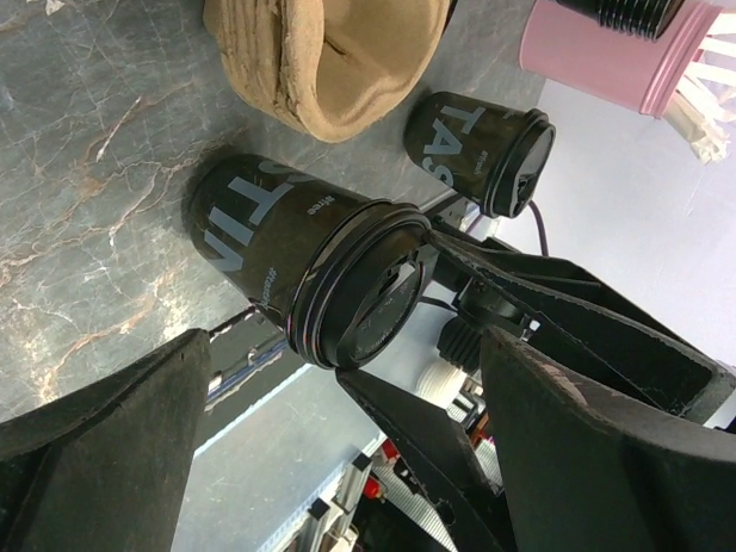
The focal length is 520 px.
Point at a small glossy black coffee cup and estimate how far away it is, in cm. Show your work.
Position in the image: (480, 143)
Edge pixels: (457, 191), (491, 104)
Span in the image = √((491 - 457)² + (191 - 104)²) = 93 px
Physical span ≈ 7.0 cm
Distance from the camera = focal length · physical span / span in the image = 520 · 7.0 / 93 = 39.1 cm
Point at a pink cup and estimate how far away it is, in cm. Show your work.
Position in the image: (624, 68)
Edge pixels: (535, 5), (688, 63)
Span in the image = √((688 - 535)² + (63 - 5)²) = 164 px
Physical span ≈ 15.3 cm
Distance from the camera = focal length · physical span / span in the image = 520 · 15.3 / 164 = 48.5 cm
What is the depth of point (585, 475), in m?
0.081
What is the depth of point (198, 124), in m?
0.255
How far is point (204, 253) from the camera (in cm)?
27.1
